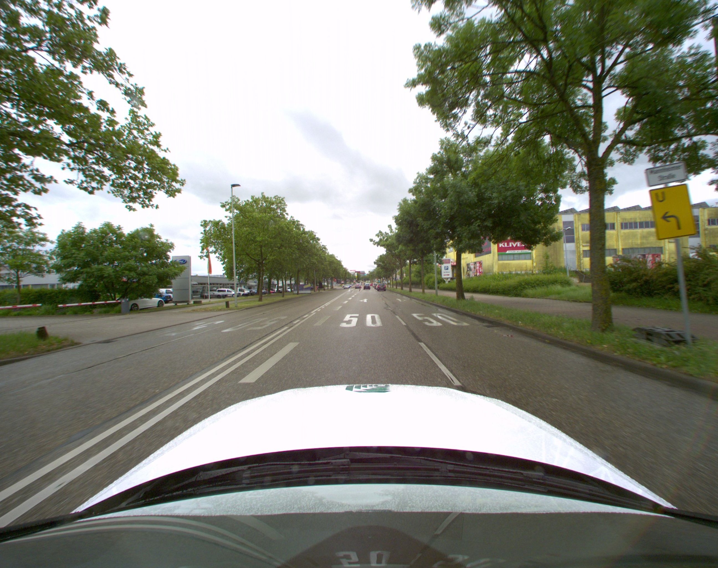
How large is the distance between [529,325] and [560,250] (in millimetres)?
47165

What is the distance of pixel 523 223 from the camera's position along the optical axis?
12543 millimetres

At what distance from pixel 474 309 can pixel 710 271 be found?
25.4ft

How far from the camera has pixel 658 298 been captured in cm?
1089

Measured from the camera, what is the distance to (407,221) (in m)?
15.7

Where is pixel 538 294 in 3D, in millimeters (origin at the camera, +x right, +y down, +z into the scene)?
(11831, 818, 18200)

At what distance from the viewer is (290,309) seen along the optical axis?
1838cm

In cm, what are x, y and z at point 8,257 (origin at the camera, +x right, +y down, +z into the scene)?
(-2644, -184, 1998)

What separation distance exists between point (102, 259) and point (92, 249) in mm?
986

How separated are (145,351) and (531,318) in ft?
37.2

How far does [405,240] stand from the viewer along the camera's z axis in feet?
54.6

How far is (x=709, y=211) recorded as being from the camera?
148 feet

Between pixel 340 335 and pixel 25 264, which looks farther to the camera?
pixel 25 264

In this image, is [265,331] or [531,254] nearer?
[265,331]

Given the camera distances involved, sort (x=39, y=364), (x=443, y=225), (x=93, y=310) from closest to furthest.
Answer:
(x=39, y=364)
(x=443, y=225)
(x=93, y=310)

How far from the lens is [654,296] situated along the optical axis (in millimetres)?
11136

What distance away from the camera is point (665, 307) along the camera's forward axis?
404 inches

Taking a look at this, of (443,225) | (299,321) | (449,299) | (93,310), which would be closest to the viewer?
(299,321)

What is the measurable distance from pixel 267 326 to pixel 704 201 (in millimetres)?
73933

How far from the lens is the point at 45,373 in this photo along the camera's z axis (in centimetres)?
570

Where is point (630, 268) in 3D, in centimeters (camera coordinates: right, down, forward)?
(1196, -61, 1204)

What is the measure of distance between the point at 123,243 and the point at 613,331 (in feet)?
90.3
